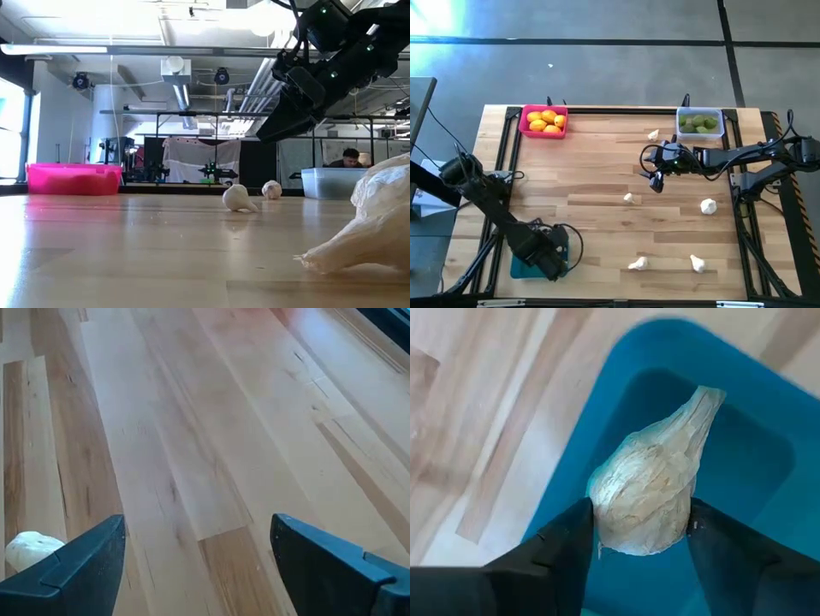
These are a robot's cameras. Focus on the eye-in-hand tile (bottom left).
* **TCP correction for the bulb at (32, 551):** left: 98 millimeters, down: 51 millimeters
